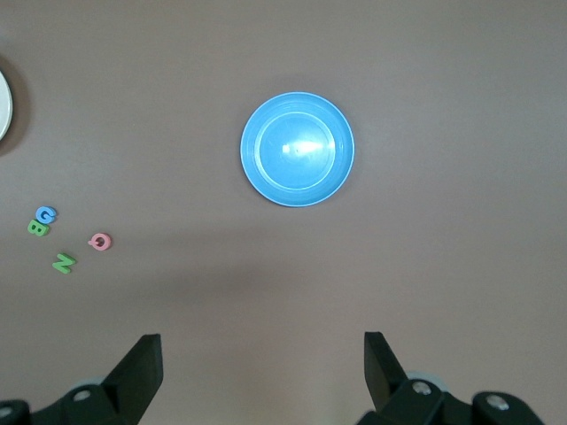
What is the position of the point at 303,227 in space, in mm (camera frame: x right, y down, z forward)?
(33, 26, 637)

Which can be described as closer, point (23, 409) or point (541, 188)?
point (23, 409)

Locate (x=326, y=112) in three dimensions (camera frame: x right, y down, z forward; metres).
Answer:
(0.072, -0.179, 0.603)

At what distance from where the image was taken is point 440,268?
64.1 cm

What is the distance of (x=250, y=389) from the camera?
673 millimetres

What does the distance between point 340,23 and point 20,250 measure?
2.376ft

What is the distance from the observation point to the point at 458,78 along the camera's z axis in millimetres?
602

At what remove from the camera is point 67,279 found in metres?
0.652

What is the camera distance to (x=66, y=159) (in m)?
0.626

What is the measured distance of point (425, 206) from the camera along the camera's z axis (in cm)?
62.9

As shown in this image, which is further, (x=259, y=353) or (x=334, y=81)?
(x=259, y=353)

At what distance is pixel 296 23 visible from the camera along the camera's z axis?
59.6 cm

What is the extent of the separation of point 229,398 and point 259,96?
1.918ft

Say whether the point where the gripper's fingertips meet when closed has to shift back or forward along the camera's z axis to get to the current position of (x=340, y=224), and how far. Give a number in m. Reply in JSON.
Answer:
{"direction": "forward", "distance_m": 0.471}

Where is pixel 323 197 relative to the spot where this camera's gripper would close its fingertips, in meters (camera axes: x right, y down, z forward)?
(0.078, -0.088, 0.444)

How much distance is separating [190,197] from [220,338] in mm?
279

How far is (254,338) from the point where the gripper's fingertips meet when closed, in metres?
0.532

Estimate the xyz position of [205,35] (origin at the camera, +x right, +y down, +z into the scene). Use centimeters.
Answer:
(-14.0, -31.4, 60.0)

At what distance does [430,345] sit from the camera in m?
0.660

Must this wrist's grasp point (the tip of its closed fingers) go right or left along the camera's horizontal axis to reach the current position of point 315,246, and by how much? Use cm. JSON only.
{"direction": "right", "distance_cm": 6.7}

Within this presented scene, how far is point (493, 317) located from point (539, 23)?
0.534m

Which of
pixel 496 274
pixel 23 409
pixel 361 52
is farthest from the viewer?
pixel 496 274

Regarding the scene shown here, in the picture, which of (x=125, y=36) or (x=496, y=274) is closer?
(x=125, y=36)

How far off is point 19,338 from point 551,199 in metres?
1.045

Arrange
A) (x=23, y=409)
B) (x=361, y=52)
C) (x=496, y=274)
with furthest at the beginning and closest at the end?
(x=496, y=274) → (x=361, y=52) → (x=23, y=409)

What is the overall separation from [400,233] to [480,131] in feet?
0.758

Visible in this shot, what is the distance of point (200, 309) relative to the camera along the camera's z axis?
2.152ft
